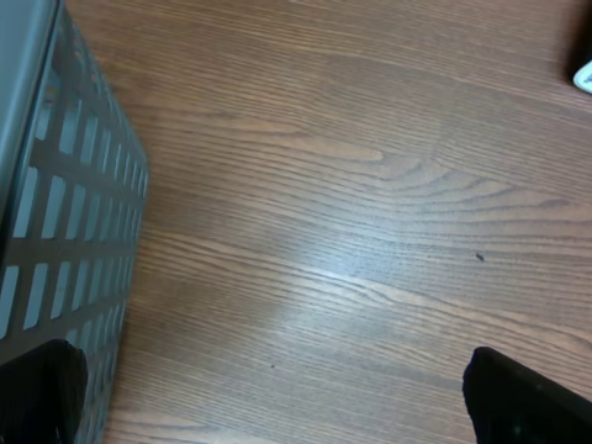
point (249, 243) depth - 372 mm
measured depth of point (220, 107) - 381 mm
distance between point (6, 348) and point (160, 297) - 240 mm
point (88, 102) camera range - 174 mm
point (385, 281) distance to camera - 379 mm
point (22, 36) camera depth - 103 mm
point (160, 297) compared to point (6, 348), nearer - Point (6, 348)
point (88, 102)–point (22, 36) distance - 74 mm
